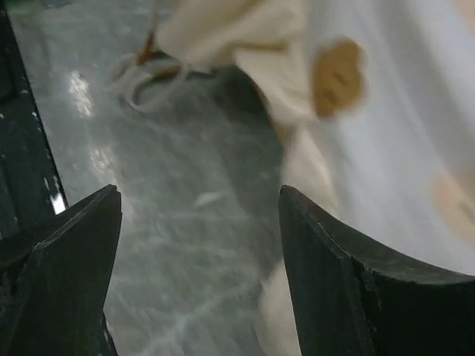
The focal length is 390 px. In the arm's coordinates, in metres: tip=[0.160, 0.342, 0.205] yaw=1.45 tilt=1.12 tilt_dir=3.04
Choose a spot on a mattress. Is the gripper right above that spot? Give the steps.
Mattress: pixel (424, 61)
Where the gripper would land: (218, 223)
Error right in the image ≈ 0.088 m
Error up in the image ≈ 0.051 m
Image right, in the arm's axes = (cos(yaw), sin(yaw)) = (cos(1.45), sin(1.45)) = (0.121, 0.993)
Image up, in the arm's axes = (-sin(yaw), cos(yaw)) = (-0.993, 0.121)
Move = error right * image right + error up * image up = 0.088 * (0.121, 0.993) + 0.051 * (-0.993, 0.121) = (-0.040, 0.094) m
Target = tip + move = (0.160, 0.342) + (-0.040, 0.094) = (0.120, 0.436) m
Length of the move = sqrt((-0.040)^2 + 0.094^2) = 0.102 m
Lined up (within 0.02 m)? 0.102 >= 0.02, so no
